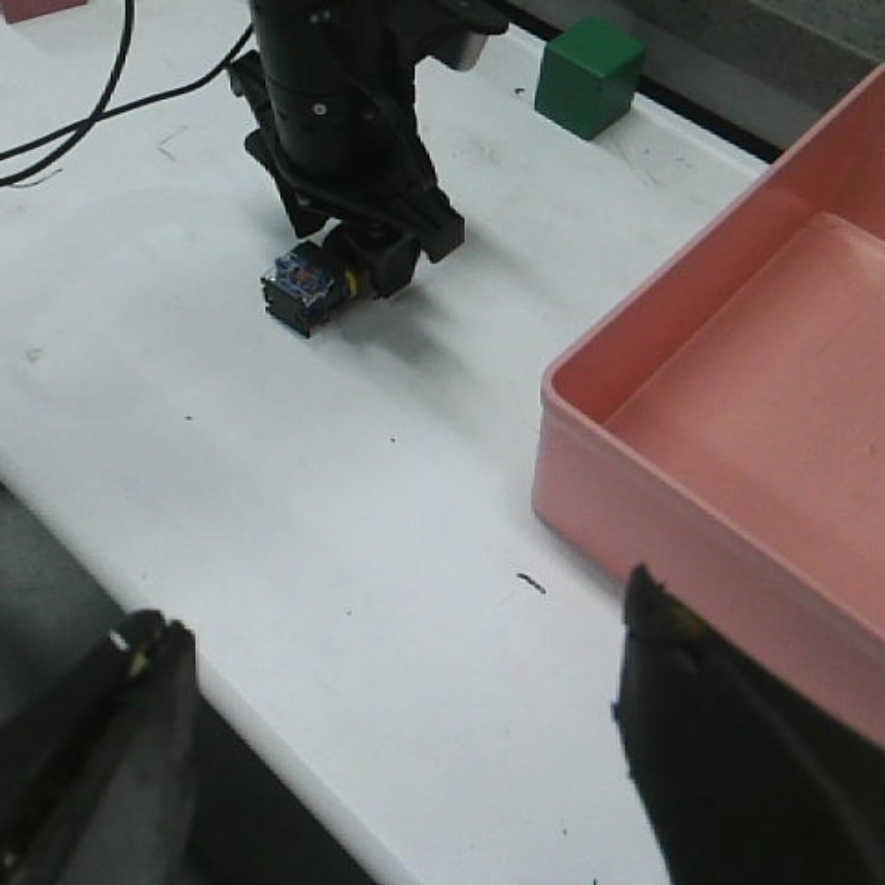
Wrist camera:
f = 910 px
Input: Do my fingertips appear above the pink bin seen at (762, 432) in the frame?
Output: no
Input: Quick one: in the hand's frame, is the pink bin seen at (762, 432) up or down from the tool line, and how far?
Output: 0.101 meters down
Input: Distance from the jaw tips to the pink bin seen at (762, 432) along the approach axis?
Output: about 0.346 meters
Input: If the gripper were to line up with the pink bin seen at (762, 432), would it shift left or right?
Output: right
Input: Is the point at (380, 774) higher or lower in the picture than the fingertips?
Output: lower
